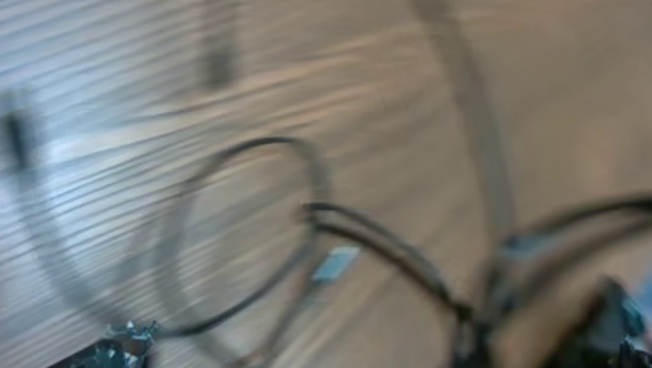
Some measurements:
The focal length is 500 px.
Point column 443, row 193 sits 44 centimetres from the camera.
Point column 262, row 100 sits 34 centimetres from the camera.
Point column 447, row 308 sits 43 centimetres from the camera.
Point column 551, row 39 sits 56 centimetres from the camera.
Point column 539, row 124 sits 53 centimetres from the camera.
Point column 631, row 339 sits 55 centimetres from the camera.
